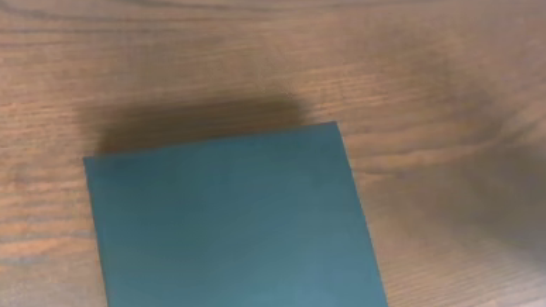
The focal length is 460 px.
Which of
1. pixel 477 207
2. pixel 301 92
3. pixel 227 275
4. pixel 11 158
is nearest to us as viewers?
pixel 227 275

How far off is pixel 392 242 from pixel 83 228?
297mm

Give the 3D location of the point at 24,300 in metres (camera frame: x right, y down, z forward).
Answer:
(-0.199, 0.118, 0.339)

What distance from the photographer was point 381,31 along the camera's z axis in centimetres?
53.8

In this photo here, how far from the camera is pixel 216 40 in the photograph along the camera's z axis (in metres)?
0.46

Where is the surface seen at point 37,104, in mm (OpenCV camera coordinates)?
(-209, -44, 384)

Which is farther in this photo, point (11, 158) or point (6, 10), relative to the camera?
point (6, 10)

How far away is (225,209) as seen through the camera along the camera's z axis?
0.33 m

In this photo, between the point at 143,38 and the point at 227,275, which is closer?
the point at 227,275

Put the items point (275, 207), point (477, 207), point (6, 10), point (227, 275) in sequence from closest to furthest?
point (227, 275)
point (275, 207)
point (6, 10)
point (477, 207)

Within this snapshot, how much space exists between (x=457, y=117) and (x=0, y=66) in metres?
0.47

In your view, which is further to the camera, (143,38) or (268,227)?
(143,38)

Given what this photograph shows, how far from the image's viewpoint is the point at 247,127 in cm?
44.9

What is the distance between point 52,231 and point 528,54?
57.9 cm

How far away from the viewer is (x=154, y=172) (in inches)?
12.53

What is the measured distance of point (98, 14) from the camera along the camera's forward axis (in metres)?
0.43

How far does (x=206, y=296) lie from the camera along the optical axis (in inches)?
12.11

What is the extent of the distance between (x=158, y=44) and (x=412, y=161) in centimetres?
28.8

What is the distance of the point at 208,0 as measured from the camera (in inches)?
18.61

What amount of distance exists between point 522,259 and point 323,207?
289 millimetres

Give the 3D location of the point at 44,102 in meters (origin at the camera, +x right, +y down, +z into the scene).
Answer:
(-0.203, -0.046, 0.387)

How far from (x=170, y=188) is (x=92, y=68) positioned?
0.550ft

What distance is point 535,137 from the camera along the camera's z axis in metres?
0.57
